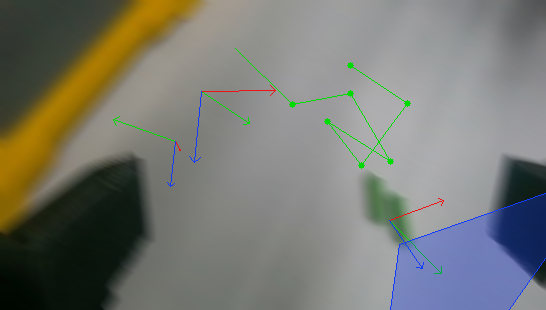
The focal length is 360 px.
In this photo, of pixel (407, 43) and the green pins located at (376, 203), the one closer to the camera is the green pins located at (376, 203).
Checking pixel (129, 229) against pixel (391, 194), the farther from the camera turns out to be pixel (391, 194).
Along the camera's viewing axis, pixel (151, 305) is 166 millimeters out.
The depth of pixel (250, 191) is 189 millimeters.
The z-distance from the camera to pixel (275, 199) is 187 millimeters.
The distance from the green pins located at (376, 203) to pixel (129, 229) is 135 millimeters.
